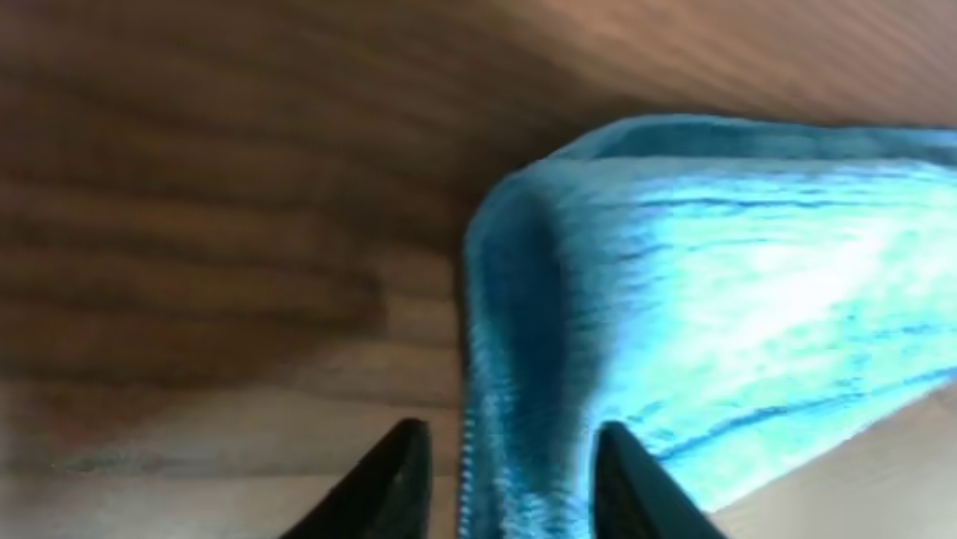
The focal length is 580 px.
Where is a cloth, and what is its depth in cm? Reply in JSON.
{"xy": [745, 277], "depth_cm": 15.9}
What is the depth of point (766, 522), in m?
0.217
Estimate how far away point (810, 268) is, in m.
0.175
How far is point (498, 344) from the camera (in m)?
0.125
